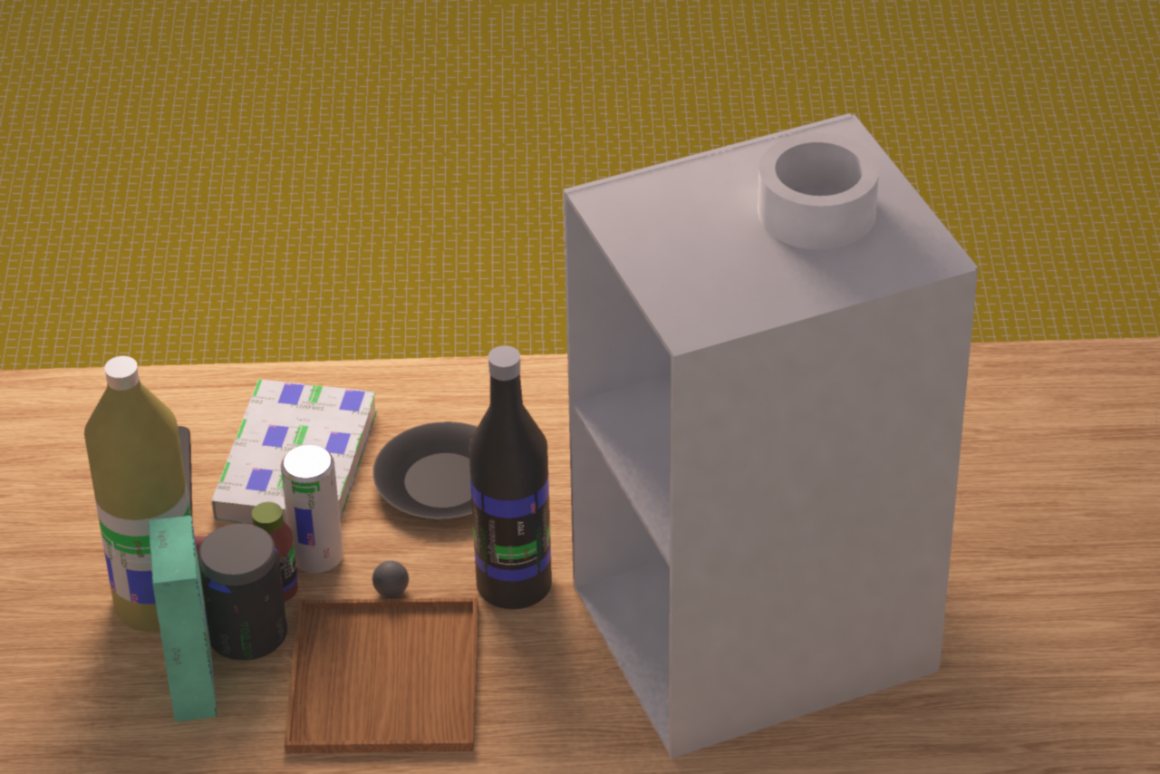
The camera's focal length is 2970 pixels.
How far back from the lens is the ball at (390, 578)? (in meters)
Answer:
roughly 2.94 m
How far back from the lens is the bottle at (133, 485)? (in meters)
Answer:
roughly 2.80 m
How far back from the lens is the plate at (427, 470)? (in meters)
Answer:
roughly 3.09 m
How far back from the lens is the can at (313, 507)? (in meters)
Answer:
roughly 2.92 m
How far back from the lens is the spot at pixel (1048, 352)? (in meters)
Answer:
roughly 3.22 m
How far back from the lens is the spot at pixel (546, 549)? (in meters)
Answer:
roughly 2.92 m
What is the true 3D distance from the plate at (427, 470) to the bottle at (133, 485)? (in meters)
Answer:
roughly 0.39 m
